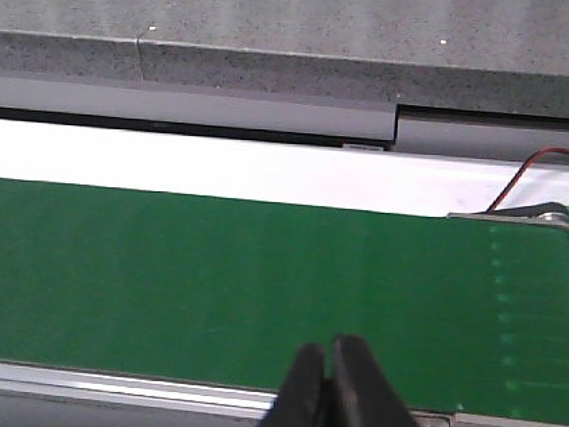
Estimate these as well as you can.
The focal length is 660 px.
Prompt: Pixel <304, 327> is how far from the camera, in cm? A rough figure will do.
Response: roughly 34cm

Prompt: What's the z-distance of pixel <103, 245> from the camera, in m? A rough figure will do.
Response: roughly 0.39m

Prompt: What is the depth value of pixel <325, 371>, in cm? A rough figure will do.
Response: roughly 11cm

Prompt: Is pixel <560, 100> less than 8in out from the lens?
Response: no

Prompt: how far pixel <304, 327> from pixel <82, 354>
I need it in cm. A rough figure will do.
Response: roughly 11cm

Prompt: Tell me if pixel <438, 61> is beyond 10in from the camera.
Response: yes

